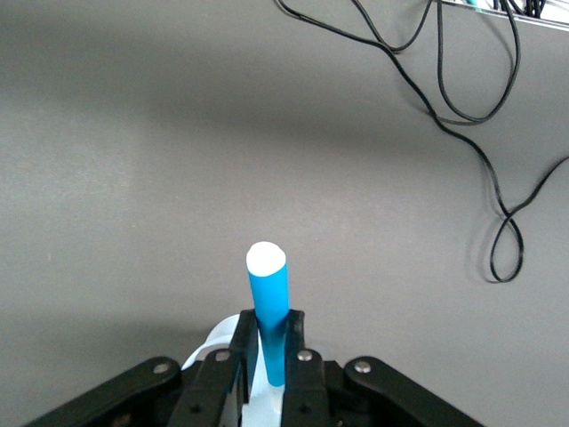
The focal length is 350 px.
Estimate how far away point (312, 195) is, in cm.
35.8
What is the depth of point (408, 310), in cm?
35.7
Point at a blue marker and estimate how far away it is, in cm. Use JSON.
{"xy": [265, 257], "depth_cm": 12.8}
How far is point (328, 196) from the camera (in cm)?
36.0
